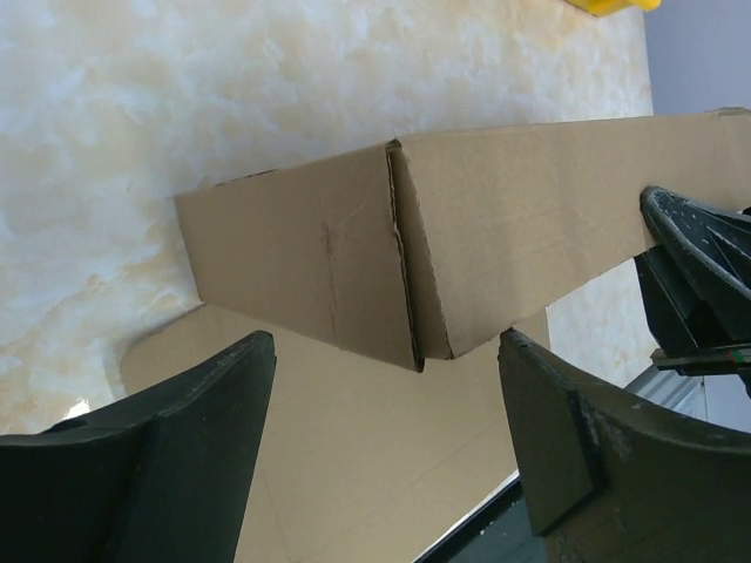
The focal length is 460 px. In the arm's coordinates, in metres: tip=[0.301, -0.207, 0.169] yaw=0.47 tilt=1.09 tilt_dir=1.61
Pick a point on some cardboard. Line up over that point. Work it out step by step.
Cardboard: at (400, 251)
Where the gripper would land: (384, 341)
Offset right in the image ~ -0.013 m (as if seen from straight overhead; perspective puts the point's pixel right of the landing spot)
Offset up in the image ~ 0.026 m
Image right, in the arm's axes = (cos(yaw), sin(yaw)) = (cos(0.47), sin(0.47)) = (0.892, 0.453)
Image up, in the arm's axes = (-sin(yaw), cos(yaw)) = (-0.453, 0.892)
Move = offset right * image right + offset up * image up = -0.013 * (0.892, 0.453) + 0.026 * (-0.453, 0.892) = (-0.023, 0.017) m
Goal = tip + move = (0.301, -0.207) + (-0.023, 0.017) = (0.278, -0.190) m
Length of the move = sqrt((-0.023)**2 + 0.017**2) = 0.029 m
Already lined up (within 0.02 m)? 0.029 >= 0.02, so no
